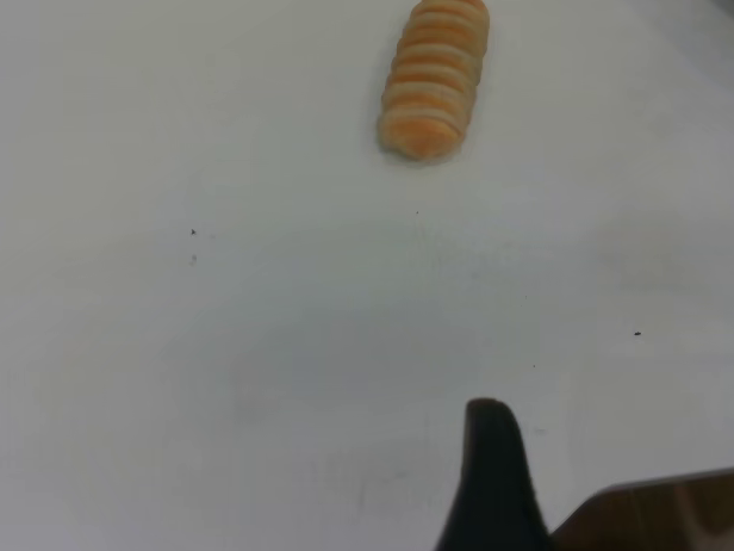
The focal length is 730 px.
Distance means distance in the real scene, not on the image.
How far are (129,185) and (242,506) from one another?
9.59 inches

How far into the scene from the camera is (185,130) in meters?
0.55

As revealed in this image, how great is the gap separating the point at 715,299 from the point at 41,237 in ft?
1.48

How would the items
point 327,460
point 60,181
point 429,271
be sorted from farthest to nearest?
1. point 60,181
2. point 429,271
3. point 327,460

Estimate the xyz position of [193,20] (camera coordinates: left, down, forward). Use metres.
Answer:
(0.139, -0.205, 0.596)

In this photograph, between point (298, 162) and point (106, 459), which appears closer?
point (106, 459)

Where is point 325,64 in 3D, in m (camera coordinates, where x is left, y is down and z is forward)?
(0.032, -0.163, 0.571)

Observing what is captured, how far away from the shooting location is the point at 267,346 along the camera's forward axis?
465 millimetres

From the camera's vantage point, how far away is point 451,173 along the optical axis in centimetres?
52.1

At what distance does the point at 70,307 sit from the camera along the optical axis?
19.00 inches

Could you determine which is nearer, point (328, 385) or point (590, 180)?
point (328, 385)

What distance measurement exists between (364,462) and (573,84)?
1.063ft

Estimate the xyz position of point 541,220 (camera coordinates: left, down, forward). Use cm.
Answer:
(-12.0, -3.8, 50.0)

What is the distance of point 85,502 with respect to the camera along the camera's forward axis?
1.390ft

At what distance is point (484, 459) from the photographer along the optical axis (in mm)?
103

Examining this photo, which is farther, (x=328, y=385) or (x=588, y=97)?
(x=588, y=97)

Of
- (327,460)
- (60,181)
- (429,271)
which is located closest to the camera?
(327,460)

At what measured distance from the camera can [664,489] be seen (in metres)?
0.42

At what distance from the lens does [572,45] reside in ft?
1.87

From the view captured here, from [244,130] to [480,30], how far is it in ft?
0.62

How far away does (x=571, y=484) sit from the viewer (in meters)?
0.42

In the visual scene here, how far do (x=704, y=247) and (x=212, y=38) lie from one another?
0.40 meters

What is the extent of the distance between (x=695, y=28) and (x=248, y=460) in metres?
0.47
